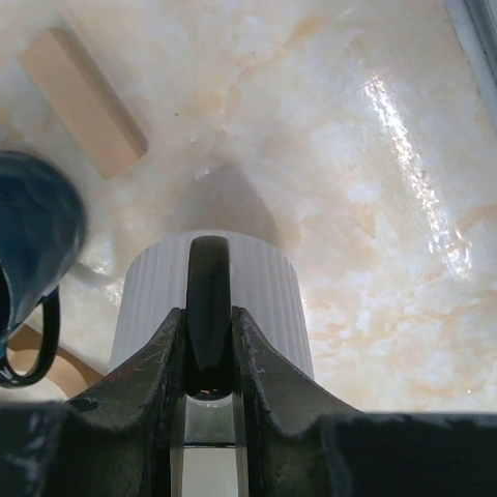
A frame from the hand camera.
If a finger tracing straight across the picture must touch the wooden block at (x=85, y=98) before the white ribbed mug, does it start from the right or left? left
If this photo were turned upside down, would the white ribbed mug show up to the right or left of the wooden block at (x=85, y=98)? left
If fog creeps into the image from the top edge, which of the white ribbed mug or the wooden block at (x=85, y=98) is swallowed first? the wooden block
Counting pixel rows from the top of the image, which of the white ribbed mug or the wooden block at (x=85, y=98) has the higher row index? the white ribbed mug
